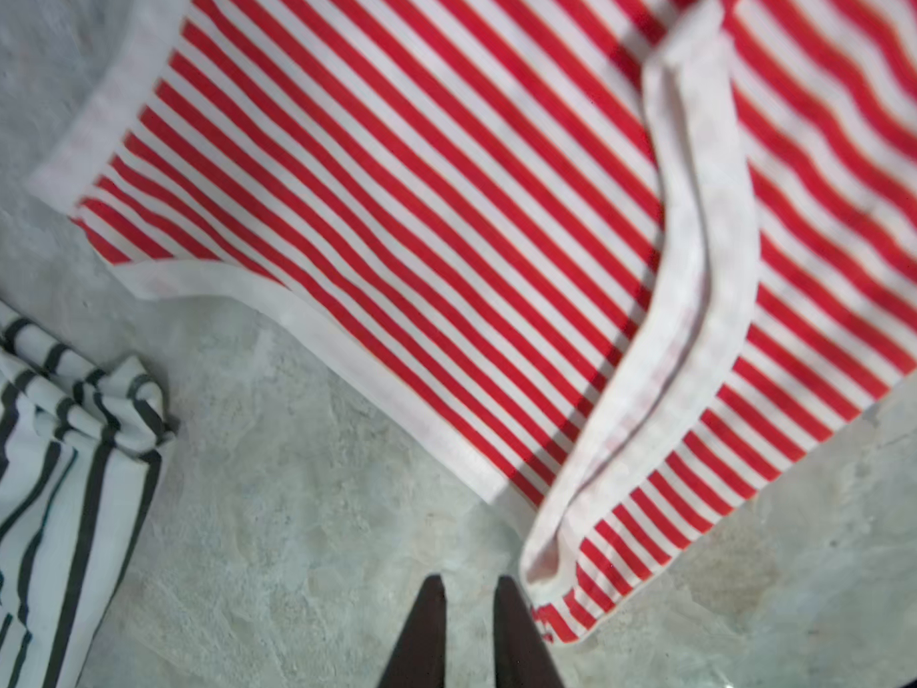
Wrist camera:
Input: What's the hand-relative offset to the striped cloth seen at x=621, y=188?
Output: 1.7 in to the right; 2.5 in up; 2.7 in forward
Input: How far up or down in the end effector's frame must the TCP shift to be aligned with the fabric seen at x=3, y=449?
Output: 1.3 in down
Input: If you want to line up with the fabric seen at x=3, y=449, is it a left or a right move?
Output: Left
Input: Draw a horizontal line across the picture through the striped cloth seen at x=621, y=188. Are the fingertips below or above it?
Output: Below
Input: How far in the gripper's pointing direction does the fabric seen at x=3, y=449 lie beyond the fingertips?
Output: 3.1 in
